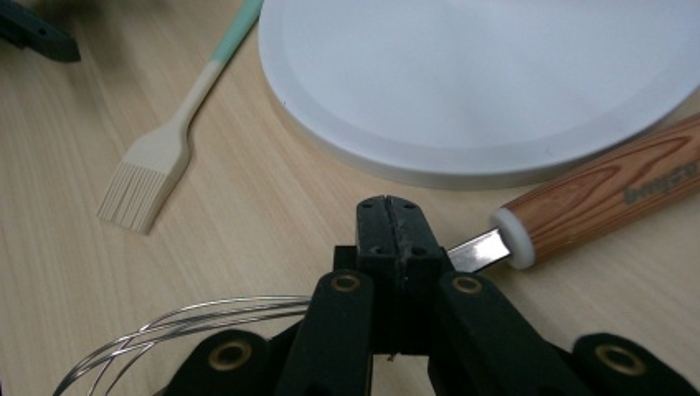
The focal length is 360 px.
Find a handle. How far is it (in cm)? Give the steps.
Pixel: (644, 175)
Edge pixels: (593, 162), (622, 225)
Size in the image = √((622 - 593)² + (225 - 162)²) = 69 px
Physical size ≈ 2.2 cm
Distance = focal length · physical size / size in the image = 360 · 2.2 / 69 = 11.5 cm
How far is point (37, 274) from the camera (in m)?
0.166
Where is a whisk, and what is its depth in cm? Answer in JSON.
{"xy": [241, 309], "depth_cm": 13.9}
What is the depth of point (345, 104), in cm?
15.7
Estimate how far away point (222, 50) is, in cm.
19.4
